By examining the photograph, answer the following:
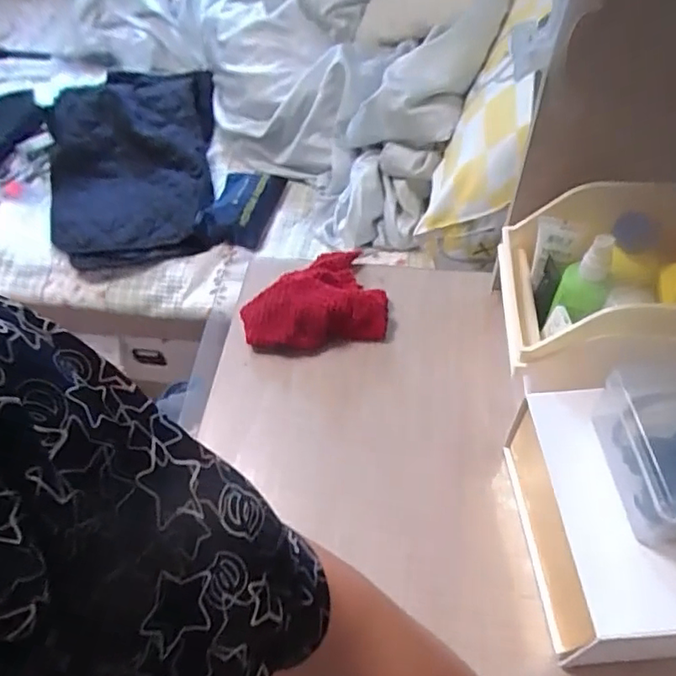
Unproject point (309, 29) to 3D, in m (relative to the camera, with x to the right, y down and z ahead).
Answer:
(-0.060, -0.663, 1.217)

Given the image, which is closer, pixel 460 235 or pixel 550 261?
pixel 550 261

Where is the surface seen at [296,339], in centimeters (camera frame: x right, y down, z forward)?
(-4.6, 0.1, 62.0)

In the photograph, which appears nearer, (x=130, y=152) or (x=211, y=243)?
(x=211, y=243)

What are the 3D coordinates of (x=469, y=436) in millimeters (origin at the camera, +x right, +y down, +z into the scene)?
(136, 102, 584)

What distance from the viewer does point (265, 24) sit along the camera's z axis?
1259 millimetres

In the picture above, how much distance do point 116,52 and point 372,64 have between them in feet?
2.641

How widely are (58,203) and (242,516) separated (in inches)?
48.76

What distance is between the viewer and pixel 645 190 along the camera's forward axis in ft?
1.649

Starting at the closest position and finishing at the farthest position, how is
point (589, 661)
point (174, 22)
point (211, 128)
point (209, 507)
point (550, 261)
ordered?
point (209, 507), point (589, 661), point (550, 261), point (211, 128), point (174, 22)

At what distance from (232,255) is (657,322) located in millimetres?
848

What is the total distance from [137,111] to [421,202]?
728 mm

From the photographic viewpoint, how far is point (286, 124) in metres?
1.240

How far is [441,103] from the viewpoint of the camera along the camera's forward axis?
1.018 m

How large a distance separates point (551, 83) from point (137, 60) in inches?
55.50

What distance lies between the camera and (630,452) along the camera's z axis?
41.1 cm

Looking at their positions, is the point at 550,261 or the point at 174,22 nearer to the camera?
the point at 550,261

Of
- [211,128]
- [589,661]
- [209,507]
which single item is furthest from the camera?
[211,128]

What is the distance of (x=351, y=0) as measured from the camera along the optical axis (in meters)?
1.394

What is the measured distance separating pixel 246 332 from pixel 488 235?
477 millimetres

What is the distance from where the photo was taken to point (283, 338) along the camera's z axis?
2.033 feet

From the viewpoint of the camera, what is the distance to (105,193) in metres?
1.252

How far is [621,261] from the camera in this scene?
1.662ft
